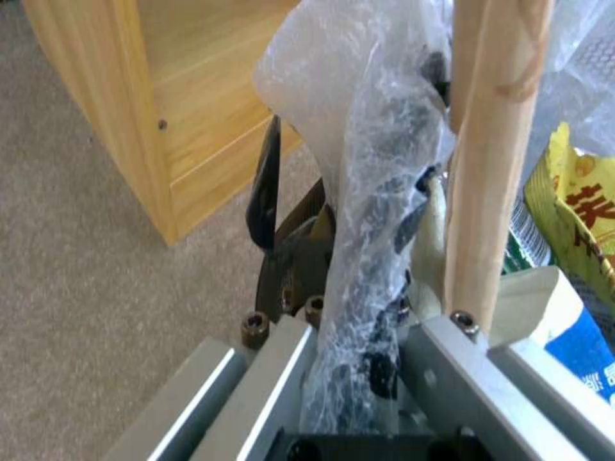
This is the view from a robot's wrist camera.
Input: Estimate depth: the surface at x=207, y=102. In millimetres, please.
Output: around 403 millimetres
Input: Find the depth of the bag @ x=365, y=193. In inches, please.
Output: around 3.7 inches
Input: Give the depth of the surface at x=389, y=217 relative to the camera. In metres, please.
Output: around 0.091 metres
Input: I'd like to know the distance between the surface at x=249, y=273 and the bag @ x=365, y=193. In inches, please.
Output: around 13.5 inches
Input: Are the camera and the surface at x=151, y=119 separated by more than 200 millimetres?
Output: yes
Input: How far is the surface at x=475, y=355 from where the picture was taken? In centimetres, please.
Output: around 7.7 centimetres
